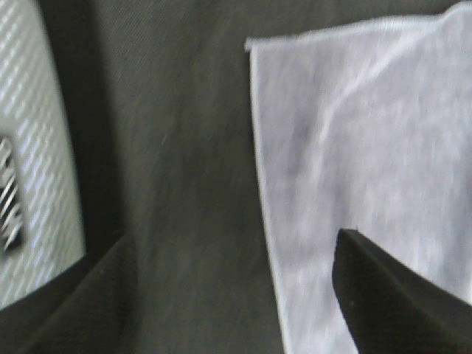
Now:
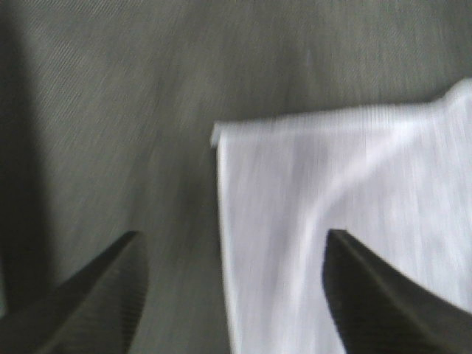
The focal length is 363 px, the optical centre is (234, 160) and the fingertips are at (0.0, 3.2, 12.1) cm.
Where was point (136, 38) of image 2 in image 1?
out of view
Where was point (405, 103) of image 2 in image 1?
[411, 15]
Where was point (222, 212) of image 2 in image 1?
[254, 107]
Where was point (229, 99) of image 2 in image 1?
[260, 10]
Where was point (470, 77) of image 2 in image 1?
out of view
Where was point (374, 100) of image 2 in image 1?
[384, 13]
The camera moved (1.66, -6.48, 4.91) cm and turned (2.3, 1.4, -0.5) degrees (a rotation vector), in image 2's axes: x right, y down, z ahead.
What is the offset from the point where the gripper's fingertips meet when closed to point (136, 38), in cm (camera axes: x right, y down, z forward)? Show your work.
Same point in image 1: out of view, so can't triangulate
Estimated depth ≈ 25.4 cm
Right of the camera = (x - centre x) × depth / focal length = (136 - 234) × 25.4 / 363 = -6.9 cm
Down from the camera = (y - centre y) × depth / focal length = (38 - 160) × 25.4 / 363 = -8.5 cm
Offset = (right, down, depth) - fingertips = (-6.9, -8.5, 25.4) - (0.0, 3.2, 12.1) = (-6.9, -11.7, 13.3) cm
Between the fingers? no
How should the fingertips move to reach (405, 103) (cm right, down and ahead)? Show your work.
Same point in image 1: (411, 15)
Lens distortion: small
Without the rotation = (411, 15) rotated by (-2.3, -1.4, 0.5) degrees = (399, 35)
Disparity in y = 35 - 103 = -68 px
Pixels from centre = 35 - 160 = -125 px
Depth = (focal length × move down - pixels from centre × move ahead) / disparity = (363 × (-6.48) - (-125) × 4.91) / (-68) = (-2352.24 - (-613.75)) / (-68) = -1738.49 / (-68) = 25.6 cm
Right of the camera = (x - centre x) × depth / focal length = (405 - 234) × 25.6 / 363 = 12.1 cm
Down from the camera = (y - centre y) × depth / focal length = (103 - 160) × 25.6 / 363 = -4.0 cm
Offset = (right, down, depth) - fingertips = (12.1, -4.0, 25.6) - (0.0, 3.2, 12.1) = (12.1, -7.2, 13.5) cm
Between the fingers? no
